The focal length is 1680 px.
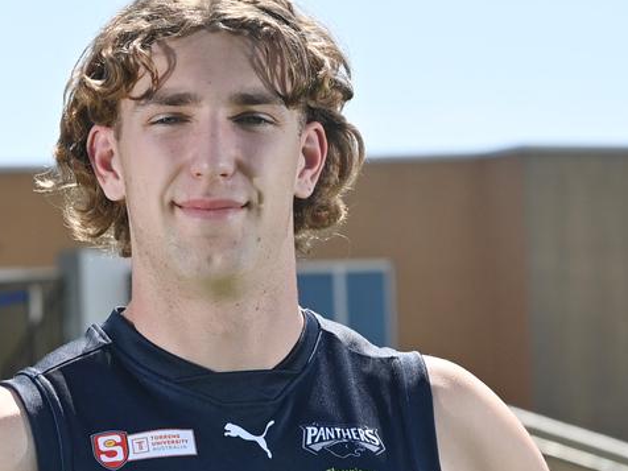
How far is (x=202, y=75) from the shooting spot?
7.61 ft

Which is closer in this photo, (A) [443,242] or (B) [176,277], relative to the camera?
(B) [176,277]

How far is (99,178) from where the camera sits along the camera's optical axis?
251 centimetres

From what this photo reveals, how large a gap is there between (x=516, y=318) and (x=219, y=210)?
20993mm

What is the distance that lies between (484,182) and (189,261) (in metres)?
21.1

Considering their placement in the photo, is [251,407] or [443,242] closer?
[251,407]

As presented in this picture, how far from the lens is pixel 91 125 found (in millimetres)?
2553

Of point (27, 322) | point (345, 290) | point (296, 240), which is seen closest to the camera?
point (296, 240)

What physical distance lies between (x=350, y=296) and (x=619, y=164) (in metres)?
4.07

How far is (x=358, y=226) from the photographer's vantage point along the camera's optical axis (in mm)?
22789

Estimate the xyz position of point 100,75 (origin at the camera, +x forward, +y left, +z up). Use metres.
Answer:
(2.51, 0.32, 0.24)

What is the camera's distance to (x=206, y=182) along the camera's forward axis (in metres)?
2.27

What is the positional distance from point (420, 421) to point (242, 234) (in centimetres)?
40

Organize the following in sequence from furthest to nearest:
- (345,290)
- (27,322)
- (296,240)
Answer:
(345,290) → (27,322) → (296,240)

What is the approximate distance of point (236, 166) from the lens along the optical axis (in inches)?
90.6

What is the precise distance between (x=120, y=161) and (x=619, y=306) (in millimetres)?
21005

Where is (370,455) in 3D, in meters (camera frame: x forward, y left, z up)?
(2.39, -0.08, -0.31)

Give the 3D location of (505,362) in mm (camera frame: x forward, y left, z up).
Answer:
(23295, -2658, -1755)

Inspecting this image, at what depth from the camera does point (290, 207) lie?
2424mm

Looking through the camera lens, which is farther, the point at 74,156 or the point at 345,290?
the point at 345,290

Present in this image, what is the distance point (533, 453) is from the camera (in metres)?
2.55

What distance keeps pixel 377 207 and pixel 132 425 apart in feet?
67.7

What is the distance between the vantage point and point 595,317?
23.0 m
